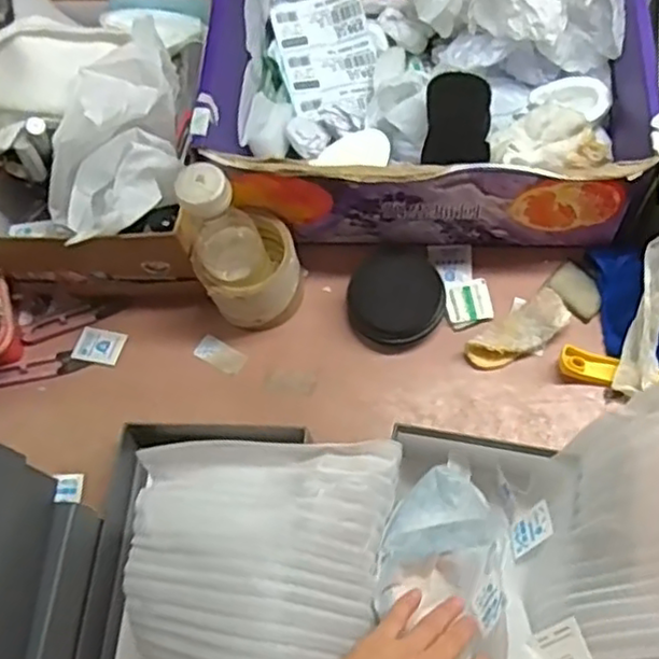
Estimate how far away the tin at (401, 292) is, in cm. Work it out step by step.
Endpoints: (395, 244), (395, 352)
True size ≈ 10.2 cm
Size in pixels = 352 - 244 = 108 px
Focal length ≈ 720 px
Distance from the camera = focal length · true size / size in pixels = 720 · 10.2 / 108 = 68.0 cm
